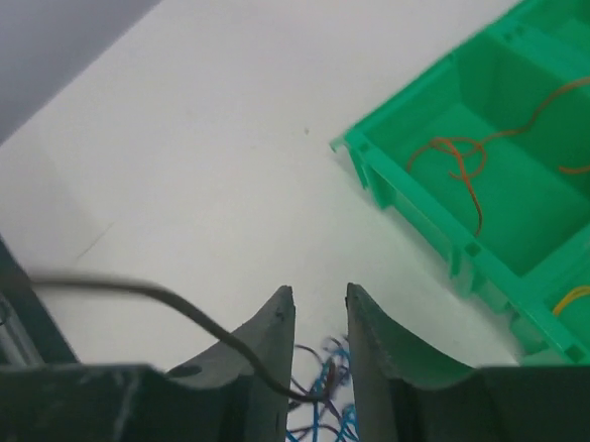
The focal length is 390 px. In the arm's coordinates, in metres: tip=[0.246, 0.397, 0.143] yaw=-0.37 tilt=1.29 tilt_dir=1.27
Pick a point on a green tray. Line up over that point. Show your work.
Green tray: pixel (561, 231)
Going straight down, the gripper lands at: (367, 346)
Gap right in the image ~ 0.134 m
Gap up in the image ~ 0.069 m
Image right, in the arm's axes = (cos(yaw), sin(yaw)) = (cos(-0.37), sin(-0.37)) = (0.932, -0.362)
Image up, in the arm's axes = (-sin(yaw), cos(yaw)) = (0.362, 0.932)
Move = gap right * image right + gap up * image up = 0.134 * (0.932, -0.362) + 0.069 * (0.362, 0.932) = (0.150, 0.016) m
New position = tip + move = (0.246, 0.397) + (0.150, 0.016) = (0.396, 0.413) m
Distance to move = sqrt(0.150**2 + 0.016**2) = 0.151 m
Lined up before the move (within 0.02 m)? 0.151 >= 0.02, so no
